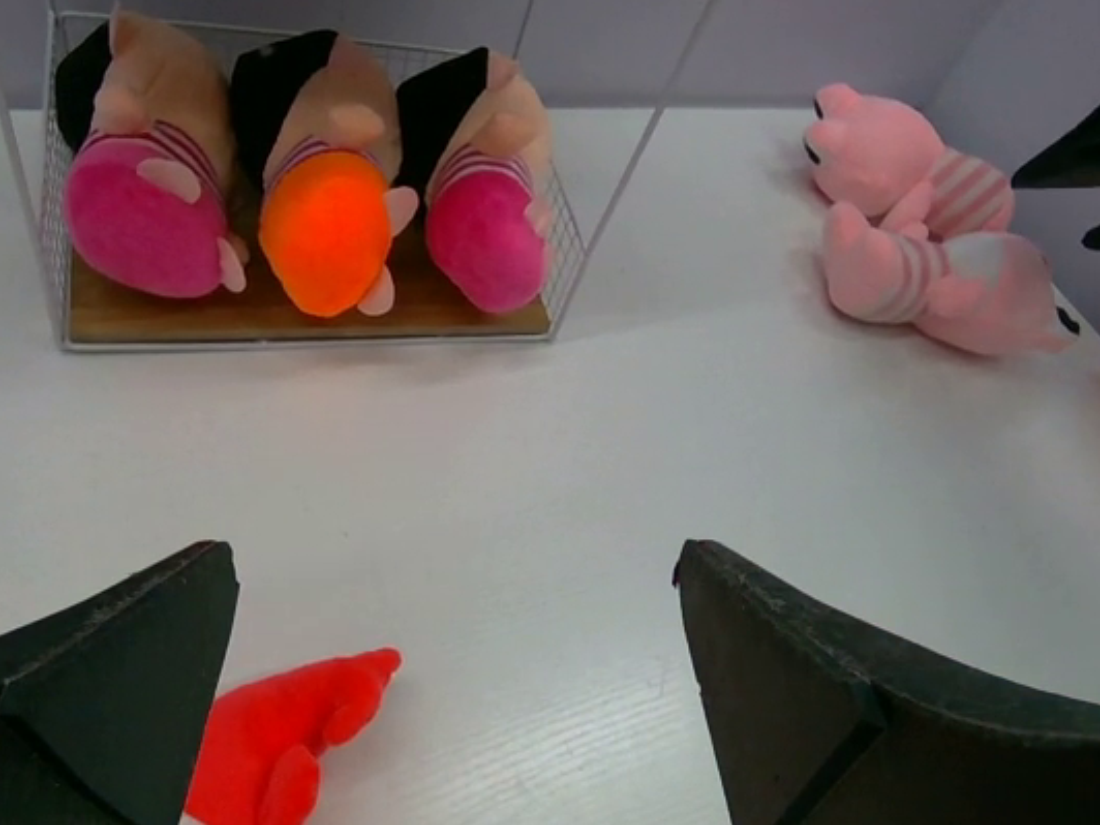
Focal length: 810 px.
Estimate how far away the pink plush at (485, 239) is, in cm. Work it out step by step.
Actual span ~ 7.9 cm
Edges: (464, 175), (509, 310)
Apparent span = sqrt((509 - 464)**2 + (310 - 175)**2) = 142 px
Depth = focal length * actual span / apparent span = 810 * 7.9 / 142 = 45.1 cm
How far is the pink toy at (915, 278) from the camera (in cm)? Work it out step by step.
Actual span ~ 17.0 cm
Edges: (823, 261), (1057, 306)
Apparent span = sqrt((1057 - 823)**2 + (306 - 261)**2) = 238 px
Depth = focal length * actual span / apparent span = 810 * 17.0 / 238 = 57.9 cm
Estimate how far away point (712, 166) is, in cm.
71.2
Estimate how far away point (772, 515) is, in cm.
51.0
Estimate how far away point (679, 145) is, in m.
0.717
